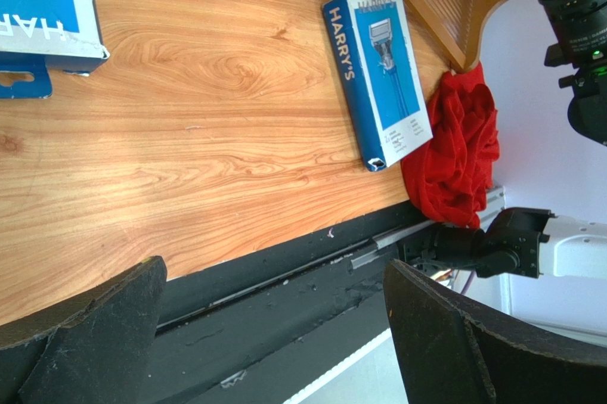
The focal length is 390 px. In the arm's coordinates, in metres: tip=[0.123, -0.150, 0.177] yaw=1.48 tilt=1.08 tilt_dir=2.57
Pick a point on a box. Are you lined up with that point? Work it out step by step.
Box: pixel (368, 25)
Spot straight below the gripper: (118, 247)
Gap right in the picture ≈ 0.251 m
Gap up in the picture ≈ 0.239 m
Picture right, in the arm's axes = (cos(yaw), sin(yaw)) = (cos(1.48), sin(1.48)) = (0.091, 0.996)
Picture up, in the arm's axes = (-sin(yaw), cos(yaw)) = (-0.996, 0.091)
Move = gap right * picture right + gap up * picture up = 0.251 * (0.091, 0.996) + 0.239 * (-0.996, 0.091) = (-0.215, 0.272) m
Target = tip + move = (0.123, -0.150) + (-0.215, 0.272) = (-0.092, 0.122) m
Distance to move = sqrt((-0.215)^2 + 0.272^2) = 0.347 m
Lined up (within 0.02 m)? 0.347 >= 0.02, so no
